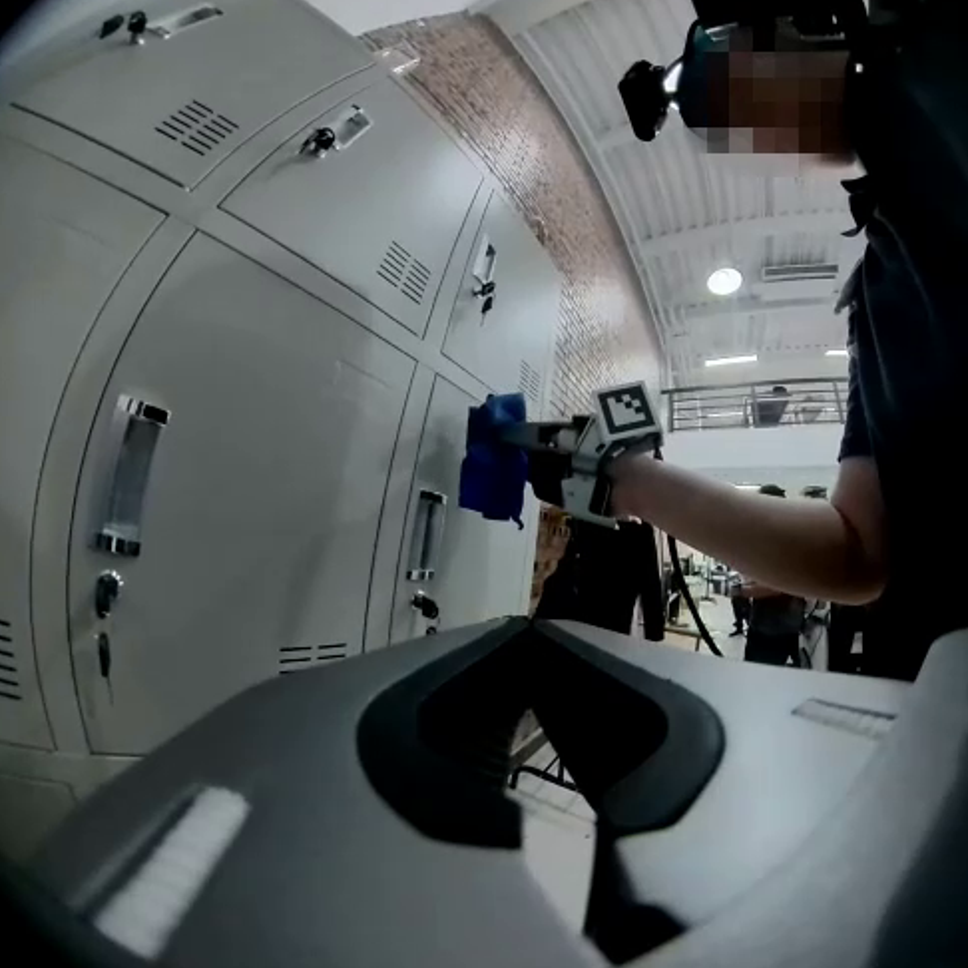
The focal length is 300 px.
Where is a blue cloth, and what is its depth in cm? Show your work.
Pixel: (494, 467)
Edges: (488, 518), (504, 396)
Size in pixels = √((504 - 488)² + (518 - 396)²) = 123 px
Real size ≈ 15.2 cm
Depth = focal length · real size / size in pixels = 300 · 15.2 / 123 = 37.1 cm
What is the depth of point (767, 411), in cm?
465.2
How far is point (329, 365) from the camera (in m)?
0.243
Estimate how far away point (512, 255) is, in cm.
52.0
